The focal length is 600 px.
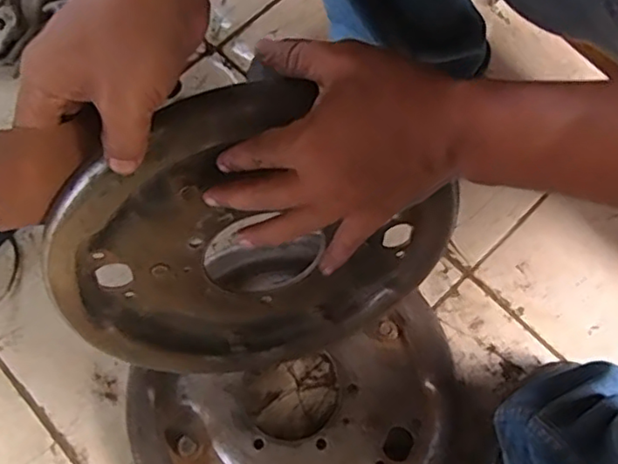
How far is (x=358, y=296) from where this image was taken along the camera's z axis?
1.780 ft

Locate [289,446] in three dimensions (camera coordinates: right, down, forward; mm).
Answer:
(-18, 196, 550)

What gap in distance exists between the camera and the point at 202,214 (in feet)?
1.36

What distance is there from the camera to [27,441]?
0.58 m

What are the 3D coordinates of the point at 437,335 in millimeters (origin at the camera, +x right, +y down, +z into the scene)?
(122, 98, 575)

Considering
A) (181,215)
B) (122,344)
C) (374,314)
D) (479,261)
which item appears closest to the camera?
(181,215)

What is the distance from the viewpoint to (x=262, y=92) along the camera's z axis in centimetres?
34.4

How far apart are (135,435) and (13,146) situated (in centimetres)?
32.1

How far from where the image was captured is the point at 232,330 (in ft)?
1.73

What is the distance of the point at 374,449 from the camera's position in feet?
1.78

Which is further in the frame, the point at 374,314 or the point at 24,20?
the point at 24,20

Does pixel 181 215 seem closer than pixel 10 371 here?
Yes

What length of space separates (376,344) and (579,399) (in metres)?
0.19

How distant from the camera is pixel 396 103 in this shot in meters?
0.30

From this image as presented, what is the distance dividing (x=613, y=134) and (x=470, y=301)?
38.7 centimetres

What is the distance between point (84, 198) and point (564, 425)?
35.3 cm

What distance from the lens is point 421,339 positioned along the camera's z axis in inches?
22.59

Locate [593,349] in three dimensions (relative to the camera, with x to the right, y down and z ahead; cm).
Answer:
(27.8, 11.4, 59.0)

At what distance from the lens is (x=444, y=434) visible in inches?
21.18

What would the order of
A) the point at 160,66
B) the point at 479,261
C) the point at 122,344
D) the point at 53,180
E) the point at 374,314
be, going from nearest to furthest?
the point at 160,66
the point at 53,180
the point at 122,344
the point at 374,314
the point at 479,261

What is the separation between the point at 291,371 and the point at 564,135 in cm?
40.2

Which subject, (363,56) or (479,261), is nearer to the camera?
(363,56)

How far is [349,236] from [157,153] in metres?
0.12
